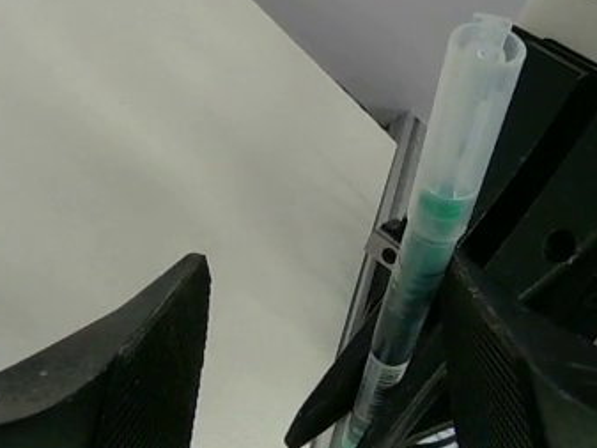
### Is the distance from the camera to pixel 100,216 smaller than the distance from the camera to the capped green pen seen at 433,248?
No.

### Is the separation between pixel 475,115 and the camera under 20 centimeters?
Yes.

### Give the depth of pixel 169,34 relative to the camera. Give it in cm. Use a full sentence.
From the viewpoint of this photo, pixel 169,34 is 57.1 centimeters away.

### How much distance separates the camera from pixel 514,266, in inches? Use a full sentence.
The distance between the lens and pixel 514,266 is 7.0 inches.

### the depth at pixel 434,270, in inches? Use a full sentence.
The distance from the camera to pixel 434,270 is 5.3 inches.

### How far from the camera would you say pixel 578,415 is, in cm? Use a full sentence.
Pixel 578,415 appears at a camera distance of 6.9 centimeters.

